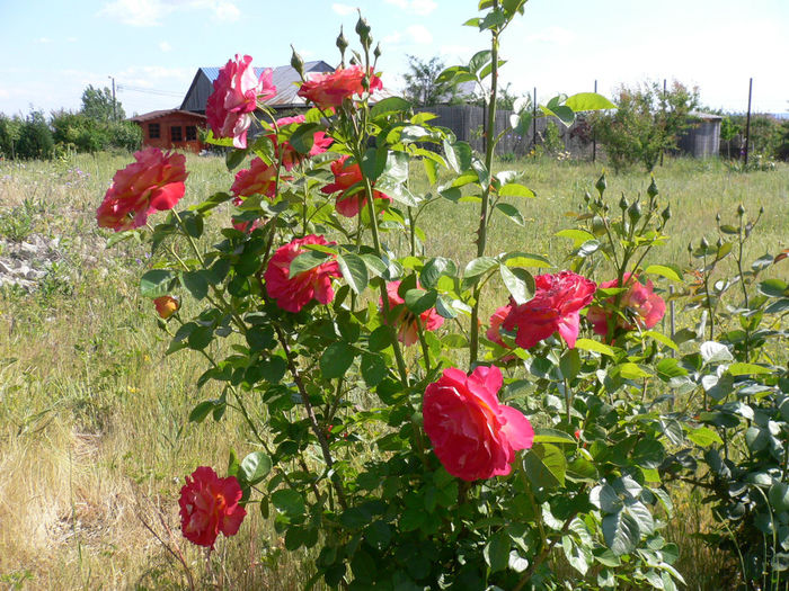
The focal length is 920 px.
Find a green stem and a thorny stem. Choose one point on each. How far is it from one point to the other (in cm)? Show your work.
Green stem: pixel (486, 189), depth ≈ 99.7 cm
Thorny stem: pixel (312, 419), depth ≈ 114.1 cm
Offset across the image ≈ 33.5 cm
Depth offset = 114.1 - 99.7 = 14.4 cm
Total distance = sqrt(offset across the image^2 + depth offset^2) = sqrt(33.5^2 + 14.4^2) = 36.5 cm
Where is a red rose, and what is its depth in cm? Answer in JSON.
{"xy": [473, 423], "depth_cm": 86.5}
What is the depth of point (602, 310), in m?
1.193
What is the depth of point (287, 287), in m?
1.003
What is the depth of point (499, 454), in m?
0.859
